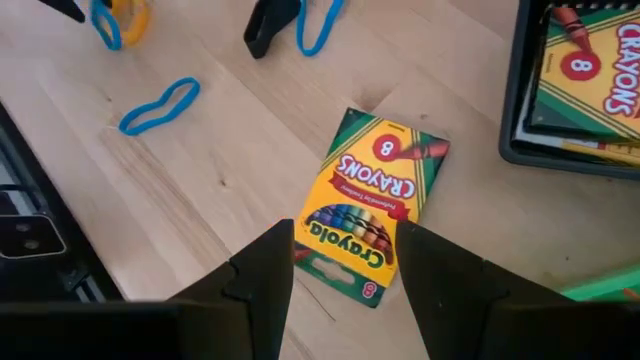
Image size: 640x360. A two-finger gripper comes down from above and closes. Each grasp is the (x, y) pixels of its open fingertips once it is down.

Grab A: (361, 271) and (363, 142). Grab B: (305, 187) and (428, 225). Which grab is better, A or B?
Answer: B

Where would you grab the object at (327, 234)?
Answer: [[304, 180], [430, 234]]

